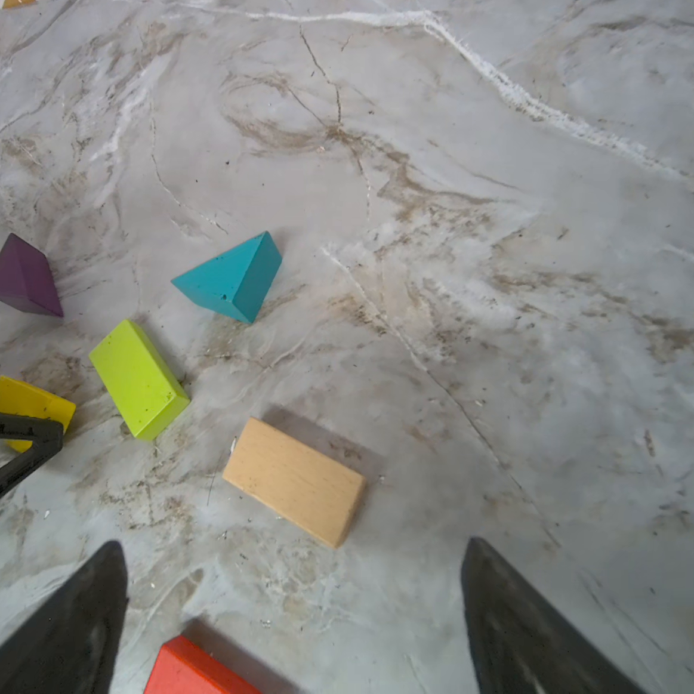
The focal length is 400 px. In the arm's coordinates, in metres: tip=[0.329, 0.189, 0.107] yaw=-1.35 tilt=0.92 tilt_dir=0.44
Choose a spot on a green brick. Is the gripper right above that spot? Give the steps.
Green brick: at (150, 399)
Spot straight below the gripper: (356, 549)
Offset right in the image: about -0.099 m
Offset up in the image: about 0.063 m
Image right, in the arm's axes = (cos(yaw), sin(yaw)) = (cos(-1.35), sin(-1.35)) = (0.219, -0.976)
Image up, in the arm's axes = (-sin(yaw), cos(yaw)) = (0.976, 0.219)
Move = offset right * image right + offset up * image up = -0.099 * (0.219, -0.976) + 0.063 * (0.976, 0.219) = (0.040, 0.110) m
Target = tip + move = (0.329, 0.189) + (0.040, 0.110) = (0.369, 0.299) m
Length of the move = sqrt(0.040^2 + 0.110^2) = 0.117 m
Lined up (within 0.02 m)? 0.117 >= 0.02, so no
